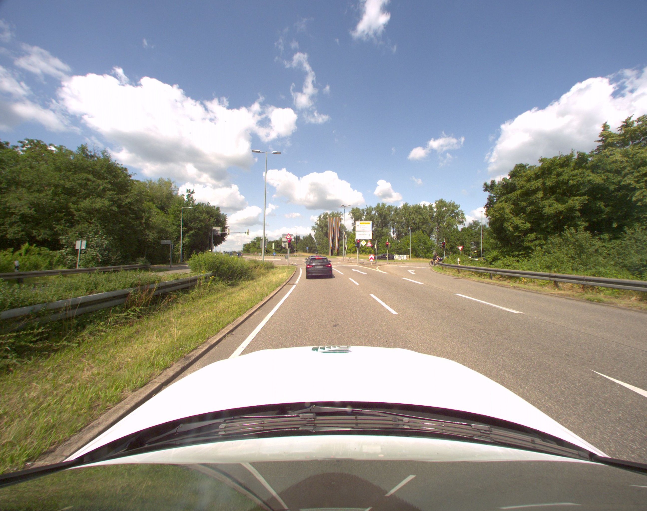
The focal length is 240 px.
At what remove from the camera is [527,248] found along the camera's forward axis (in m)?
23.5

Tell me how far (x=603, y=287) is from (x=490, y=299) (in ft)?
14.6

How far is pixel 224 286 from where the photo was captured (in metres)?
9.43

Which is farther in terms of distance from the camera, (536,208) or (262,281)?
(536,208)

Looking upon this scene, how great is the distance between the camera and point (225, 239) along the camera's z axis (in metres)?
55.2

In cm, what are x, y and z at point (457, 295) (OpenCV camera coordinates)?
(471, 148, 884)

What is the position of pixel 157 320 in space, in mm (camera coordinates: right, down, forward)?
(-3460, 1330, 4920)

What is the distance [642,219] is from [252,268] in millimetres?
27684

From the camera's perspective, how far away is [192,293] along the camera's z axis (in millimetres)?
7274

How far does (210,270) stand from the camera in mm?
9137

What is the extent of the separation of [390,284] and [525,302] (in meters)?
5.41

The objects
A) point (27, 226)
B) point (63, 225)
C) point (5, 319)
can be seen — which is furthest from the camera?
point (27, 226)

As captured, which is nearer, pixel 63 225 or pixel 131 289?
pixel 131 289

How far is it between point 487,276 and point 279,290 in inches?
493

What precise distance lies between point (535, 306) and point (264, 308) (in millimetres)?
7927

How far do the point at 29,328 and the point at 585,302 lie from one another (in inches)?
524

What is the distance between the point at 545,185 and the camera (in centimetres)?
2131

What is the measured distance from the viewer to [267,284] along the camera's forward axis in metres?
11.8

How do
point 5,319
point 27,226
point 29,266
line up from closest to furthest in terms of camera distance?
point 5,319 < point 29,266 < point 27,226

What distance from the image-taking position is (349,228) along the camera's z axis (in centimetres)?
3346

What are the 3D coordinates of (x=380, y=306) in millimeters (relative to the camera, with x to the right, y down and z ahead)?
(1510, 1491, 6961)

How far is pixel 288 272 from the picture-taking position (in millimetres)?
18513

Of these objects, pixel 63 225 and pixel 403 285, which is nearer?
pixel 403 285
